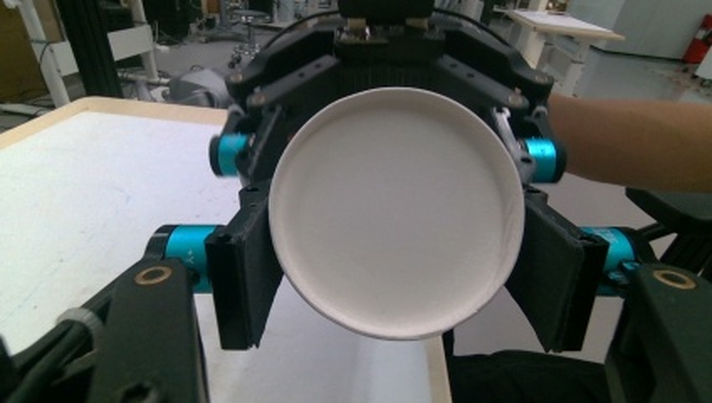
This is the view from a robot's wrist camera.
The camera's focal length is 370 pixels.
sensor-to-spot at 623,78 distance: 3.837 metres.
sensor-to-spot at 529,235 distance: 0.082 metres.
sensor-to-spot at 437,259 distance: 0.078 metres.
sensor-to-spot at 544,157 distance: 0.122 metres.
sensor-to-spot at 513,140 distance: 0.125 metres.
